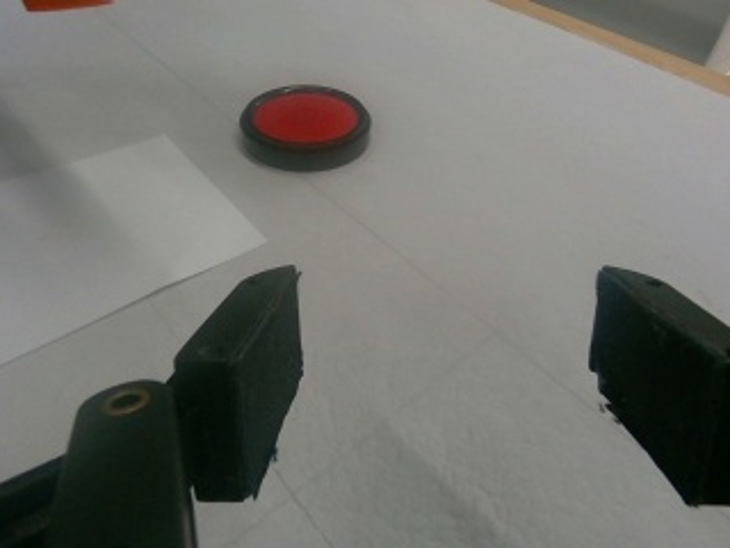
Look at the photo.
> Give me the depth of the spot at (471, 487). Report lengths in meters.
0.145 m
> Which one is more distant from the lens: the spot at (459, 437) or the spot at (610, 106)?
the spot at (610, 106)
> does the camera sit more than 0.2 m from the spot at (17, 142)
yes
